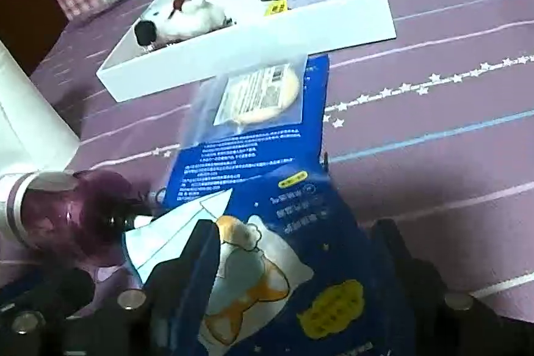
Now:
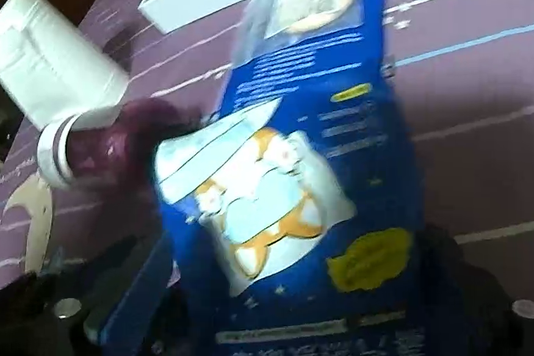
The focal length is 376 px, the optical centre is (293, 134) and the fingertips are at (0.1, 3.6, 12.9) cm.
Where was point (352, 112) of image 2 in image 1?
[297, 195]
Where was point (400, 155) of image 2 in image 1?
[344, 222]
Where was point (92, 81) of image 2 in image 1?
[45, 140]
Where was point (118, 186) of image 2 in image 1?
[71, 250]
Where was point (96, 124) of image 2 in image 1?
[54, 188]
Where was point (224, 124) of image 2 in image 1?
[187, 212]
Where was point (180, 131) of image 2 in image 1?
[135, 207]
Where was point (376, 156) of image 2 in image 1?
[323, 226]
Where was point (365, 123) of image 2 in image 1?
[309, 202]
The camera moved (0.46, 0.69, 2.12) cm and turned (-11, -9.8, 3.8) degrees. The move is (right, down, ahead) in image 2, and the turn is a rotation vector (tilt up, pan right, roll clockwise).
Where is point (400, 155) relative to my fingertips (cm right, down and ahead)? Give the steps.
In image 1: (344, 222)
Lens distortion: too large to triangulate
Estimated depth ≈ 12.3 cm
Right of the camera = (x - centre x) × depth / focal length = (400 - 293) × 12.3 / 376 = 3.5 cm
Down from the camera = (y - centre y) × depth / focal length = (155 - 134) × 12.3 / 376 = 0.7 cm
Offset = (right, down, depth) - fingertips = (3.5, 0.7, 12.3) - (0.1, 3.6, 12.9) = (3.4, -2.9, -0.6) cm
Between the fingers? no
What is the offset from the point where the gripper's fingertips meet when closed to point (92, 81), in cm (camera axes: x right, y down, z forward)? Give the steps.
In image 1: (45, 140)
Lens distortion: too large to triangulate
Estimated depth ≈ 29.3 cm
Right of the camera ≈ -17.6 cm
Down from the camera ≈ -4.6 cm
Offset = (right, down, depth) - fingertips = (-17.6, -4.6, 29.3) - (0.1, 3.6, 12.9) = (-17.7, -8.2, 16.4) cm
Between the fingers? no
